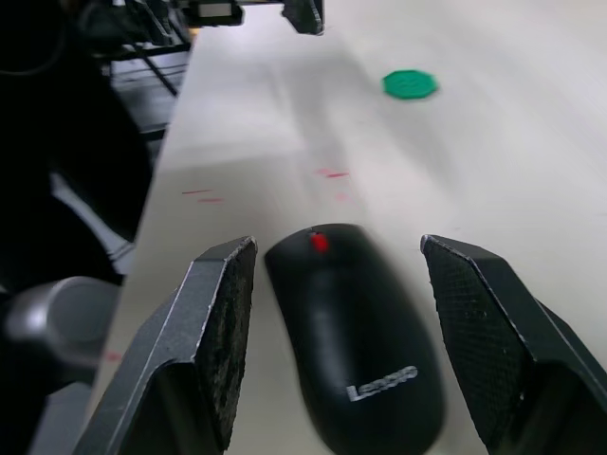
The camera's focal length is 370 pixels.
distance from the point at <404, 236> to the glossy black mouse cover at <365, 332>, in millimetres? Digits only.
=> 79
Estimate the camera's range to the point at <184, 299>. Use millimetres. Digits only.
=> 66
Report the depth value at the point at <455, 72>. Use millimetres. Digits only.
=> 331
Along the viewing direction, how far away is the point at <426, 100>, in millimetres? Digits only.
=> 306
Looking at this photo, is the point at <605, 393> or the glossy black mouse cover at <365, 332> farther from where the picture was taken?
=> glossy black mouse cover at <365, 332>
